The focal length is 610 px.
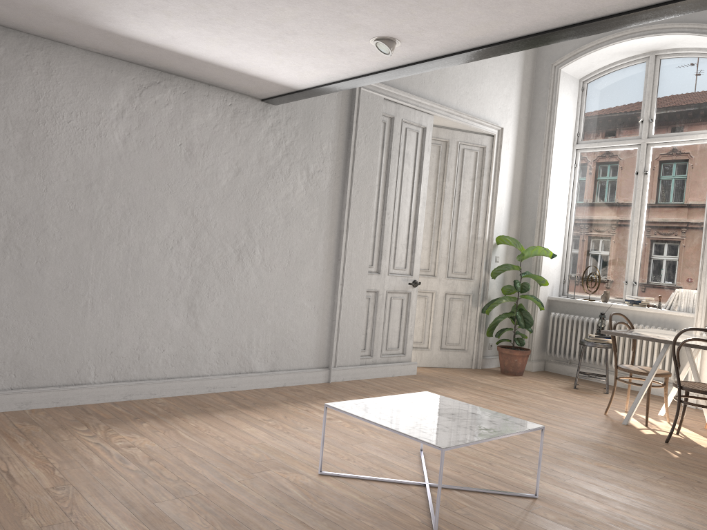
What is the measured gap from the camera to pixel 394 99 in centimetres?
616

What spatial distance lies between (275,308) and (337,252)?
86cm

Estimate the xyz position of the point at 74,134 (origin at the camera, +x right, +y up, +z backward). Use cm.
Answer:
(-191, 93, -419)

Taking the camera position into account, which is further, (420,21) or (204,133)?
(204,133)

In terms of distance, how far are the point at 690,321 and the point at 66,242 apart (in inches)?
239

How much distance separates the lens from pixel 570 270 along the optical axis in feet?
25.7

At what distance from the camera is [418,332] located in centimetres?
716

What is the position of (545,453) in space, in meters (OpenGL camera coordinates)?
(1.30, -1.24, -4.15)

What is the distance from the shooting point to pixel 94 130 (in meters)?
4.27

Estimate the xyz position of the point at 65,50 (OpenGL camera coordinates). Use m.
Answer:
(-1.94, 1.48, -4.11)

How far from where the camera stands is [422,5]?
2.98 meters

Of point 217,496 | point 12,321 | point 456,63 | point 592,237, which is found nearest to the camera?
point 217,496

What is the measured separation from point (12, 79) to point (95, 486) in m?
2.64

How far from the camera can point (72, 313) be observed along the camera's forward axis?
4268mm

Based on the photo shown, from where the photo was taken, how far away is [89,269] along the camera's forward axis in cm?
432

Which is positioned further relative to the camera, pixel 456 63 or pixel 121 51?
pixel 121 51

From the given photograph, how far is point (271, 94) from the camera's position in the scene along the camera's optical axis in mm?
4953

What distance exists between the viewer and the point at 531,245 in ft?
25.2

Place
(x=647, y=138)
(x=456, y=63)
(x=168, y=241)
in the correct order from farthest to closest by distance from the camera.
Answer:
(x=647, y=138) → (x=168, y=241) → (x=456, y=63)

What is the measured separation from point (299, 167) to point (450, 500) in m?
3.27

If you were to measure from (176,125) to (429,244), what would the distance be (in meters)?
3.43

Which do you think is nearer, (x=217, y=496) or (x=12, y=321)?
(x=217, y=496)

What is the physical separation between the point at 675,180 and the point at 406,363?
146 inches
